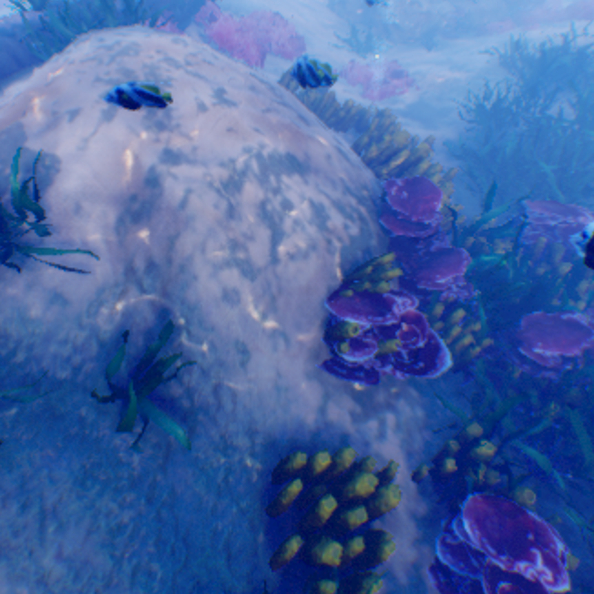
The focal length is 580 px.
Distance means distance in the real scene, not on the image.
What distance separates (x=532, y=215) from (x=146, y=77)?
6494 mm

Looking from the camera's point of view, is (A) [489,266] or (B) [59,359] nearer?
(B) [59,359]

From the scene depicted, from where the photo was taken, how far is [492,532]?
5.48m

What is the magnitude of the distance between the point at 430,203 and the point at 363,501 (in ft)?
11.9

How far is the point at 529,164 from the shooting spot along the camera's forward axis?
11.7 m

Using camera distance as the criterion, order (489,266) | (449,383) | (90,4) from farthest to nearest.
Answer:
(90,4), (489,266), (449,383)

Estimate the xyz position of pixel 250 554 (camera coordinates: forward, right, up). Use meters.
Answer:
(5.33, -0.44, -2.16)

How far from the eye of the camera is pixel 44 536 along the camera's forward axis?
4941mm

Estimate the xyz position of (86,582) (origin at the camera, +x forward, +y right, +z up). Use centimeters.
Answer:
(488, -172, -224)

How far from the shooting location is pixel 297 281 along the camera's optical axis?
6.38 metres

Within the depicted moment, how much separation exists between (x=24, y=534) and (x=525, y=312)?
605 centimetres

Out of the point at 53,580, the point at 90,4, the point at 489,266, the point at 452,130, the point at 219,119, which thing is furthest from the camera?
the point at 452,130

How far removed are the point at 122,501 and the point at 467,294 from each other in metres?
4.65

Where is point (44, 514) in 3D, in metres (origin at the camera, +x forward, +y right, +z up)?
(5.02, -2.16, -1.80)

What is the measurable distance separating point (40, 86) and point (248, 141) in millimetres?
2658

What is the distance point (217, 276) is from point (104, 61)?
9.95ft

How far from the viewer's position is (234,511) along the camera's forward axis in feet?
17.9

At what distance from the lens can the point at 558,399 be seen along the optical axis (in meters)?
7.35

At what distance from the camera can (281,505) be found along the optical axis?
17.2 feet

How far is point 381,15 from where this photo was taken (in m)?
18.9

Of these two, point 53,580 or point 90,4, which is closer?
point 53,580

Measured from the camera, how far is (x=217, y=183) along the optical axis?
239 inches

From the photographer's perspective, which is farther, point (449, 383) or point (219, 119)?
point (449, 383)
